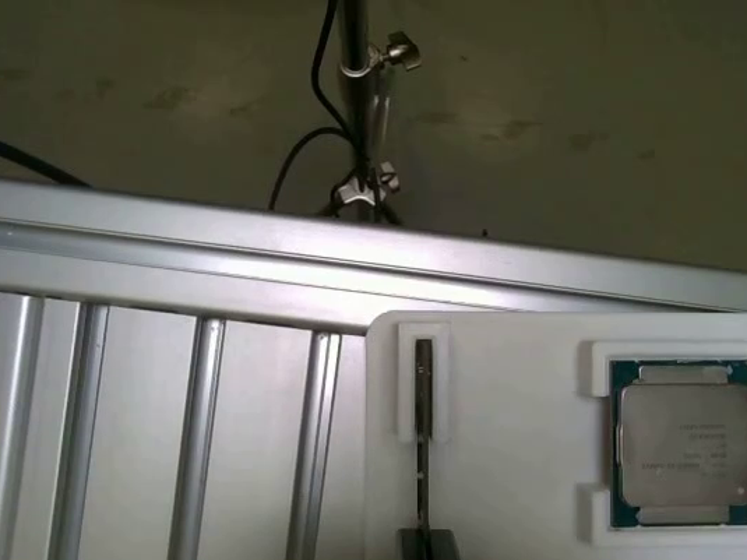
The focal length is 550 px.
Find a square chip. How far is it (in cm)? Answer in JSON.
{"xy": [683, 412], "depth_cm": 16.7}
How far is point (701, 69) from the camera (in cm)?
108.5
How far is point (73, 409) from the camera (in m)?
0.18
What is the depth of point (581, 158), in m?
1.06
